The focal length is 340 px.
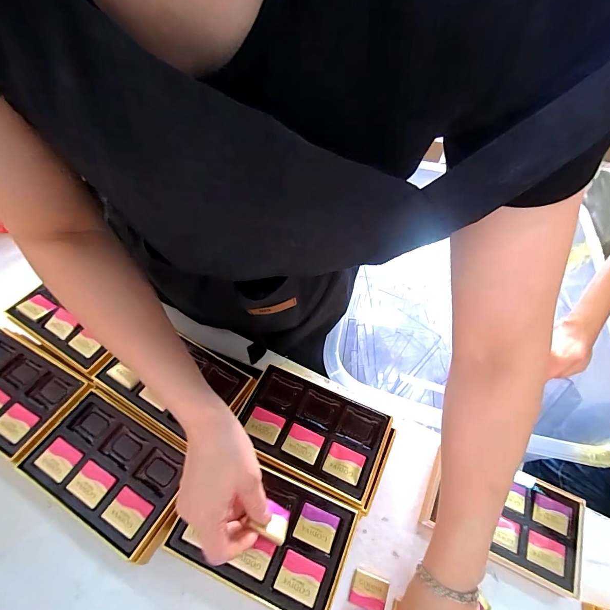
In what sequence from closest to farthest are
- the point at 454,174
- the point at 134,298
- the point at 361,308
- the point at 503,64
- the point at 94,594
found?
the point at 503,64
the point at 454,174
the point at 134,298
the point at 94,594
the point at 361,308

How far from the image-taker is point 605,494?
1.784 ft

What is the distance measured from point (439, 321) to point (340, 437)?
0.43 metres

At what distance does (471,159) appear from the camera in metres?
0.16

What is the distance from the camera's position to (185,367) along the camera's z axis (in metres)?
0.31

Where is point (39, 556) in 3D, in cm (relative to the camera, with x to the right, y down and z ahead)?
(-30.5, 29.3, 38.8)

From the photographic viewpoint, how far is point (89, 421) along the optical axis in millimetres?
385

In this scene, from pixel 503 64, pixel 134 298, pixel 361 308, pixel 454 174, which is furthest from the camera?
pixel 361 308

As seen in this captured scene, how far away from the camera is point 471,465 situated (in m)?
0.27

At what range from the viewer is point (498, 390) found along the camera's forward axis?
259 millimetres

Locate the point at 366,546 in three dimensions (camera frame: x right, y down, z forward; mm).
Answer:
(74, 289, 377)

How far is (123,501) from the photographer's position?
0.34 metres

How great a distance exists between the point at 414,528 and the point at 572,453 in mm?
271

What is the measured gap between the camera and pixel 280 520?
30.7cm

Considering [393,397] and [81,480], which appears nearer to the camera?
[81,480]

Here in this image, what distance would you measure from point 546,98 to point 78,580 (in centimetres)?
58.3

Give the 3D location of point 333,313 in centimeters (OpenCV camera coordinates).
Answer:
(4.6, 1.7, 51.1)

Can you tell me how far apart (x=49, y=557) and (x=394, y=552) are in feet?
1.32

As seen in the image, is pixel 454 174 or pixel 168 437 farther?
pixel 168 437

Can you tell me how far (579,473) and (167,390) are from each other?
0.72 metres

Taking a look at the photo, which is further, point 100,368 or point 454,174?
point 100,368

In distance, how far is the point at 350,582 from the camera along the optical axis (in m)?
0.36

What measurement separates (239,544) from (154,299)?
231 mm
